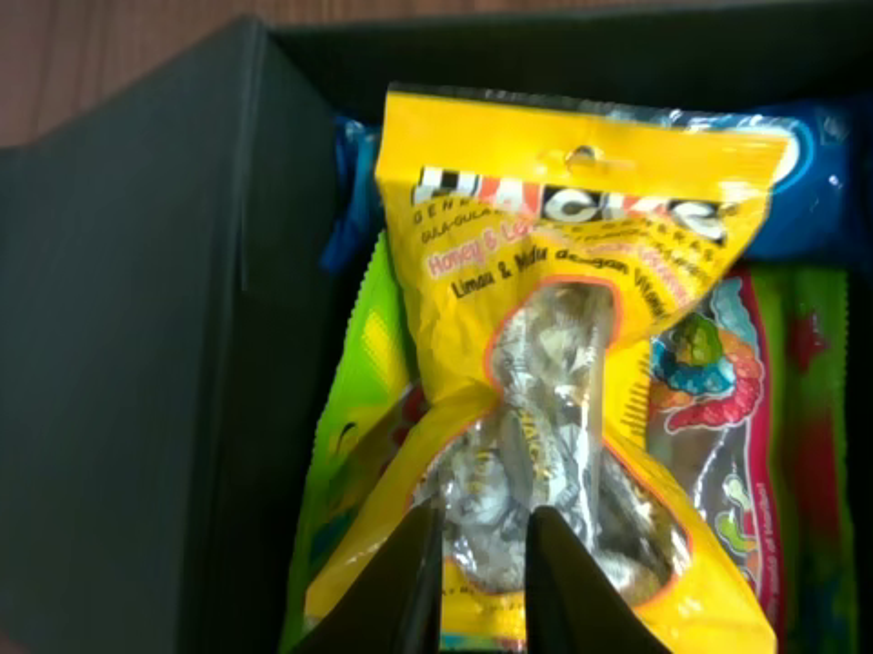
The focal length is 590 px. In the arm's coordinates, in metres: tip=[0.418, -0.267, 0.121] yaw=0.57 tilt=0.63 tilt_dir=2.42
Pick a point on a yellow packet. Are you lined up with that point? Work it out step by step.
Yellow packet: pixel (573, 218)
Spot straight below the gripper: (512, 498)
Offset right in the picture ~ 0.014 m
Offset up in the picture ~ 0.074 m
Picture right, in the arm's axes = (cos(yaw), sin(yaw)) = (cos(0.57), sin(0.57)) = (0.842, 0.540)
Picture up, in the arm's axes = (-sin(yaw), cos(yaw)) = (-0.540, 0.842)
Move = offset right * picture right + offset up * picture up = 0.014 * (0.842, 0.540) + 0.074 * (-0.540, 0.842) = (-0.028, 0.070) m
New position = tip + move = (0.418, -0.267) + (-0.028, 0.070) = (0.390, -0.197) m
Distance to move = sqrt((-0.028)**2 + 0.070**2) = 0.075 m
Lined up (within 0.02 m)? 0.075 >= 0.02, so no
